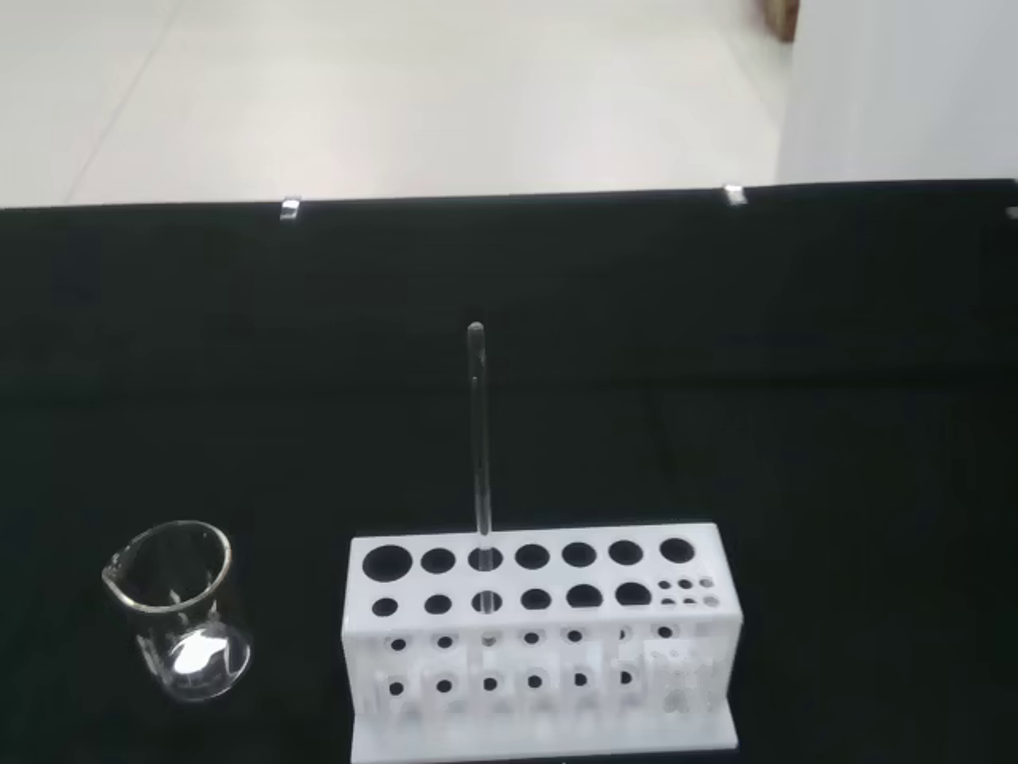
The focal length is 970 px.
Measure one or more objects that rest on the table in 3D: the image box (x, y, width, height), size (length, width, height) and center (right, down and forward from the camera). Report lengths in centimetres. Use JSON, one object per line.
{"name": "glass beaker", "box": [102, 520, 149, 182], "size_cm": [7.1, 6.7, 9.7], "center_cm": [-19.9, 14.3, 60.4]}

